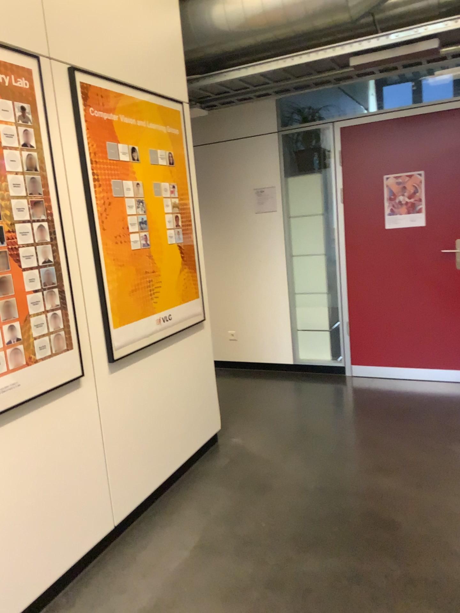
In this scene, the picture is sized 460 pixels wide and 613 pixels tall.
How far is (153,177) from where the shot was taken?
2.66 metres

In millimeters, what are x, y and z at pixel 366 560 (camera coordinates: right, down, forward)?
(573, 1086, 2111)

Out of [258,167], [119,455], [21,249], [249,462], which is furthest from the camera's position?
[258,167]

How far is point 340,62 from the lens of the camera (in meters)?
3.00

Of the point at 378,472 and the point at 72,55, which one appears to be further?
the point at 378,472

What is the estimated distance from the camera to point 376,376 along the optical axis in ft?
14.1

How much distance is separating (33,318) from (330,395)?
2719 mm

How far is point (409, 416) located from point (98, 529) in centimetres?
223

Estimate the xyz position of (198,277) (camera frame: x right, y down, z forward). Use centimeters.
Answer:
(-19, -14, 313)

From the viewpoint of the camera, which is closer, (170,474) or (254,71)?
(170,474)

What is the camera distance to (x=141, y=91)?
258 centimetres

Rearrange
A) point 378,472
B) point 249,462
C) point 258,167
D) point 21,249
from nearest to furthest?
point 21,249 < point 378,472 < point 249,462 < point 258,167

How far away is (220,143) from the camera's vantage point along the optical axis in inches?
182

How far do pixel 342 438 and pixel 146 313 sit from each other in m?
1.56

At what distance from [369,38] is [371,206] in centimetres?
151

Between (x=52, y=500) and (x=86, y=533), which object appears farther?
(x=86, y=533)

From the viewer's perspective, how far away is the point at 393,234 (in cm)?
411

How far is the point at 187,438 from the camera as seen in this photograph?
299 cm

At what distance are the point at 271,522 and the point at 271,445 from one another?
818mm

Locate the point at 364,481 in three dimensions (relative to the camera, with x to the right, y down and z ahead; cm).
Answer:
(72, 97, 271)

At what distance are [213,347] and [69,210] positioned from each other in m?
2.99

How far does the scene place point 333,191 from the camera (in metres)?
4.31

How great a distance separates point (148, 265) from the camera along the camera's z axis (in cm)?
262
